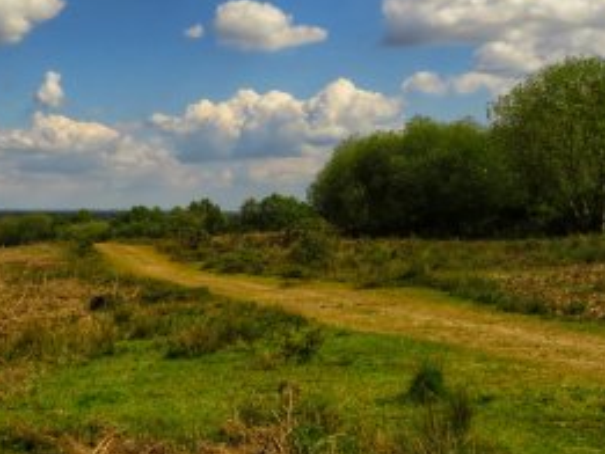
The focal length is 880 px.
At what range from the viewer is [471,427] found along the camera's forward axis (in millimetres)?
14281

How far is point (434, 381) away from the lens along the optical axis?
53.6ft

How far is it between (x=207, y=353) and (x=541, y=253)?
90.4ft

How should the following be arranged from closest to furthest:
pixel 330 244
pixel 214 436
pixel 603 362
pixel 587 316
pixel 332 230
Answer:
pixel 214 436 < pixel 603 362 < pixel 587 316 < pixel 330 244 < pixel 332 230

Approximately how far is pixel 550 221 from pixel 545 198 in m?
2.29

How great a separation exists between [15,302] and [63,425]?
65.4 feet

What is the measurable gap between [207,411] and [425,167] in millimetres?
64532

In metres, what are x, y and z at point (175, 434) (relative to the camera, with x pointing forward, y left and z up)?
(14.22, 2.05, -3.25)

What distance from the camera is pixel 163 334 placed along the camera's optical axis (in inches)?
1006

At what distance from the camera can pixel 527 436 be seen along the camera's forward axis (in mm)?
13849

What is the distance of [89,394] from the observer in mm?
17698

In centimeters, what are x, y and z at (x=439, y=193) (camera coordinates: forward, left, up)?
(7852, -1164, 308)

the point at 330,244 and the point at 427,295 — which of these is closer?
the point at 427,295

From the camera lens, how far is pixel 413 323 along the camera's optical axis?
2623cm

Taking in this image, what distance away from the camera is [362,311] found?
29.1 metres

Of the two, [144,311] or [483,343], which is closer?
[483,343]

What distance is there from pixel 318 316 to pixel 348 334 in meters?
4.25

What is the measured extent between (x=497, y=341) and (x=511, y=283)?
1243 cm

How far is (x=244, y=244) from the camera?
2546 inches

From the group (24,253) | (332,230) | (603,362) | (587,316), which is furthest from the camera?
(332,230)

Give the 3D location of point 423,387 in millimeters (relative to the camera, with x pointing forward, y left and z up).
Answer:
(16348, -2061, -2791)

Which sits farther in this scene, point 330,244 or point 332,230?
point 332,230

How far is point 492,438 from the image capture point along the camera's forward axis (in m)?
13.7
